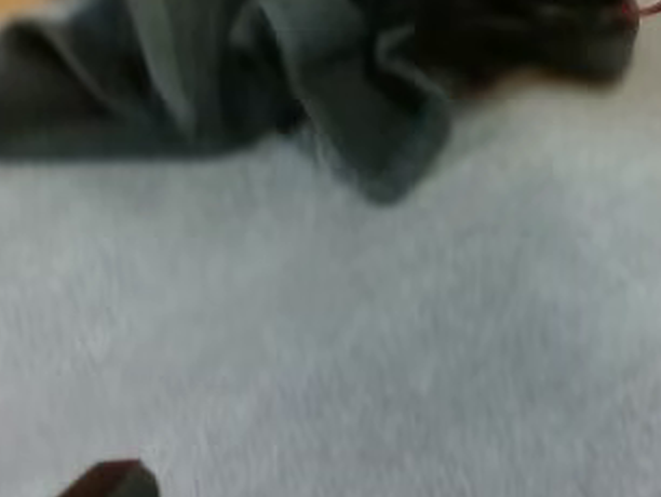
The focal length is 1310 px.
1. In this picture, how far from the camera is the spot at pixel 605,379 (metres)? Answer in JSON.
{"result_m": 0.52}
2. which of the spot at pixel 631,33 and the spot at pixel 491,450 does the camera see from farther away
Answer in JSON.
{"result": "spot at pixel 631,33"}
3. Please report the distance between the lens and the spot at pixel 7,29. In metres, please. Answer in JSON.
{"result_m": 0.55}
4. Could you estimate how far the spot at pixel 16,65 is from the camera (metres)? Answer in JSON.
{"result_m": 0.56}
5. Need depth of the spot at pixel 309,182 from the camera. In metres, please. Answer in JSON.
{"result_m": 0.58}
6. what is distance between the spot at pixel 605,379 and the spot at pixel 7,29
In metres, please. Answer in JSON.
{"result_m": 0.28}
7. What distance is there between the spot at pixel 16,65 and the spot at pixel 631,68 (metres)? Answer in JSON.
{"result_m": 0.30}
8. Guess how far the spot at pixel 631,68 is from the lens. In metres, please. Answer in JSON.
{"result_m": 0.66}
